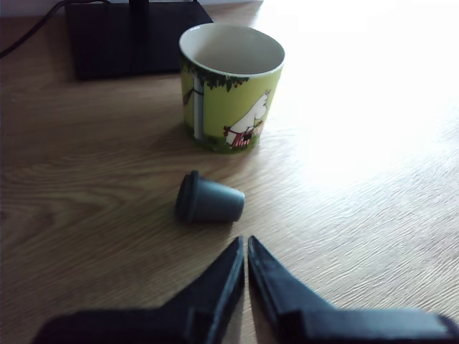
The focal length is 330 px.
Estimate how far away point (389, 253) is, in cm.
22.9
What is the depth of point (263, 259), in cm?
10.7
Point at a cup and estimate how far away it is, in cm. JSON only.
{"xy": [232, 64], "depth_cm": 29.4}
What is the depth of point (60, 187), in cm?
23.7
